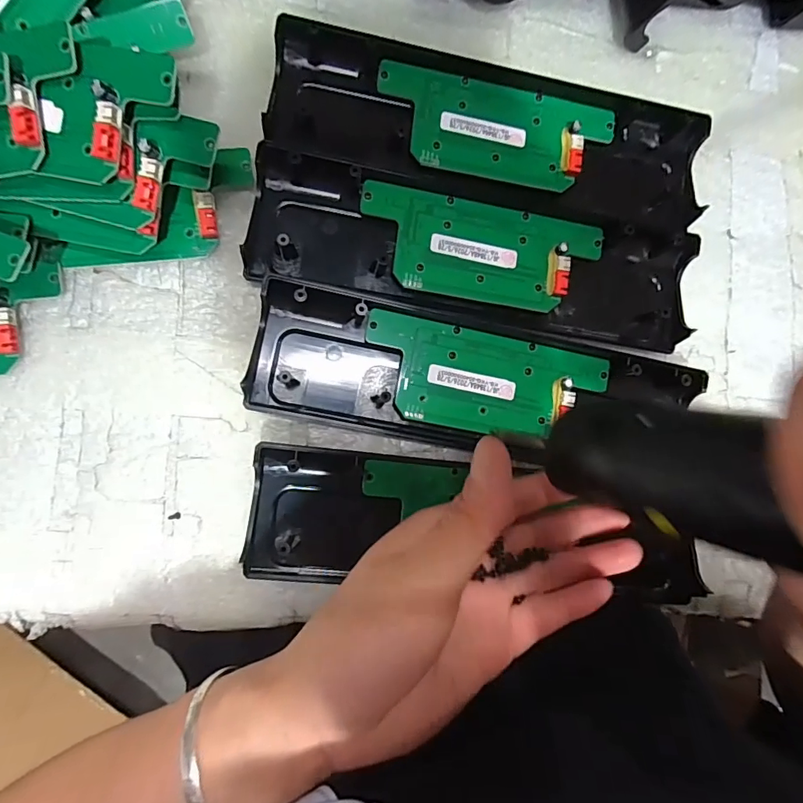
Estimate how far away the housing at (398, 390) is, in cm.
24.7
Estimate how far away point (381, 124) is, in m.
0.254
